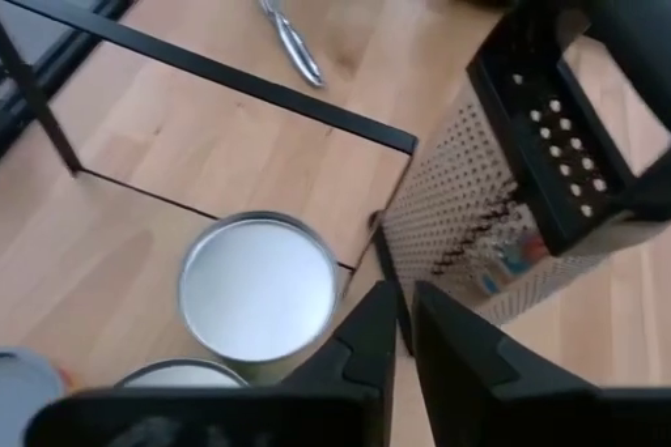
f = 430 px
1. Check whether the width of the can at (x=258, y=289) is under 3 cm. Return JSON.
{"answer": false}
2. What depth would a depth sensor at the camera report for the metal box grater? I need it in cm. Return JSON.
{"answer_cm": 19.4}
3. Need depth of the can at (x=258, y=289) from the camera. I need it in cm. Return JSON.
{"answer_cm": 17.8}
